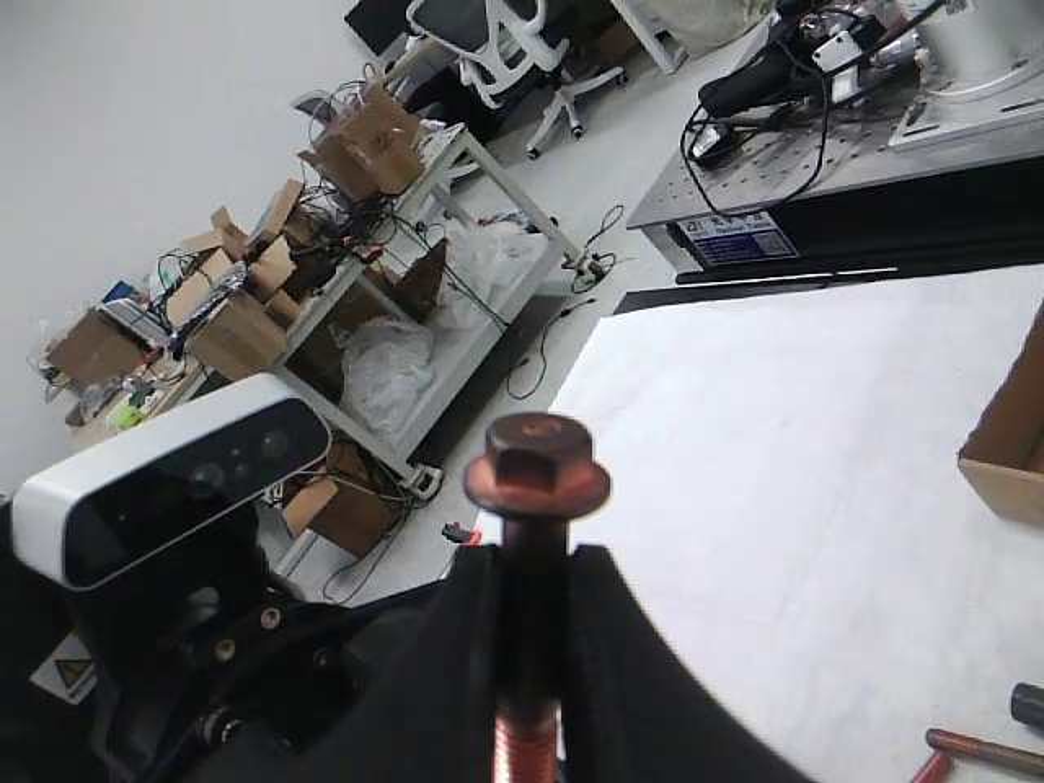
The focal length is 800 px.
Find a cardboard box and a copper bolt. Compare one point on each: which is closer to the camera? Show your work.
Cardboard box: pixel (240, 341), depth ≈ 197.1 cm
Copper bolt: pixel (539, 477), depth ≈ 10.0 cm
Comparison: 10.0 < 197.1
Answer: copper bolt
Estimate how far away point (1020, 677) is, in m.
0.38
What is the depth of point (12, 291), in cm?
324.1
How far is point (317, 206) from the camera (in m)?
2.39
